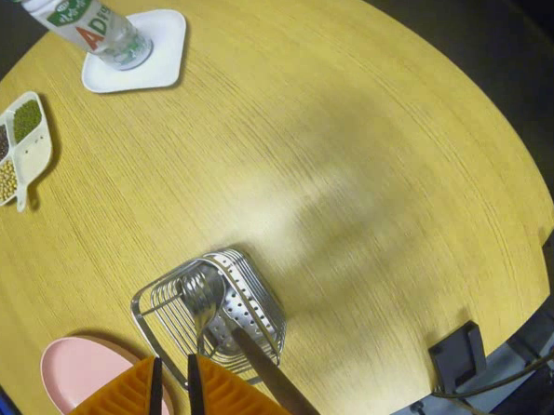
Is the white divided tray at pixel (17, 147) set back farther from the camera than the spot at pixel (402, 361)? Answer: yes
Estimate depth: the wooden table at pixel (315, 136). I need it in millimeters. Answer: 276 mm
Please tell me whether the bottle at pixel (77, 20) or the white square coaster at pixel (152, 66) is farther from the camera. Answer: the white square coaster
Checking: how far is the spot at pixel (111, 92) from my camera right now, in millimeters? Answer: 307 mm
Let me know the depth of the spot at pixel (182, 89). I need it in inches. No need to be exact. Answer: 12 in
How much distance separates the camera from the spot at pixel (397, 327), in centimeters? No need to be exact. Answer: 25 cm
